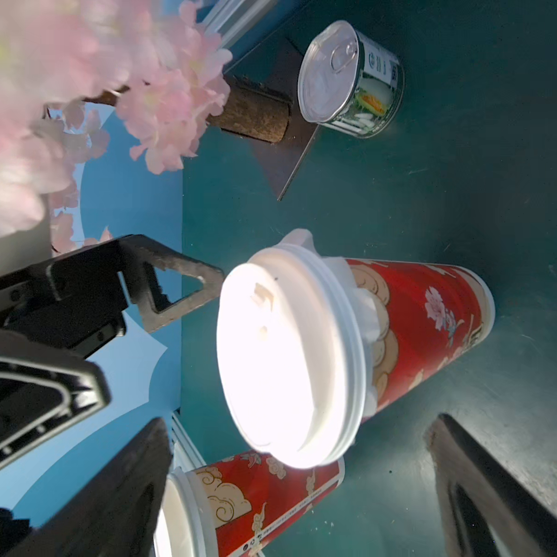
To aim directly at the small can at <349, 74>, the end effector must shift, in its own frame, up.
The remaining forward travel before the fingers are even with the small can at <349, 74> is 0.229 m.
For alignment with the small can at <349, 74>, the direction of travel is right.
